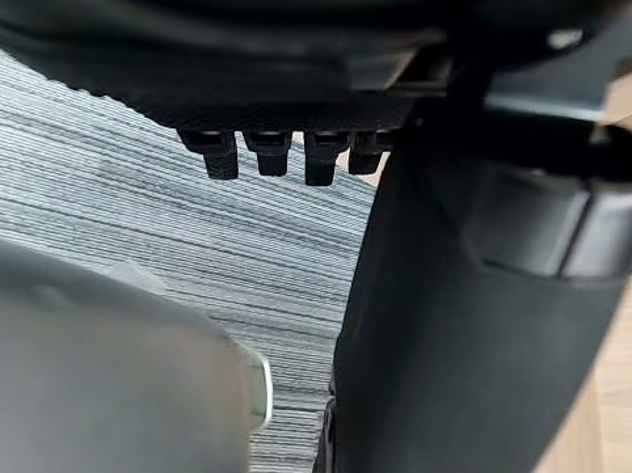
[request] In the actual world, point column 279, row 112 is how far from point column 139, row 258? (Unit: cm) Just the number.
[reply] 42.9
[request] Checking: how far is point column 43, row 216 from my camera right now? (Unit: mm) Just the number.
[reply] 408
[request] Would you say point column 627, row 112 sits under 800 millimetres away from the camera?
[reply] yes
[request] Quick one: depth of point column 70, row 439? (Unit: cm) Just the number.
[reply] 9.1
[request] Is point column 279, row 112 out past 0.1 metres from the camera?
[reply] no
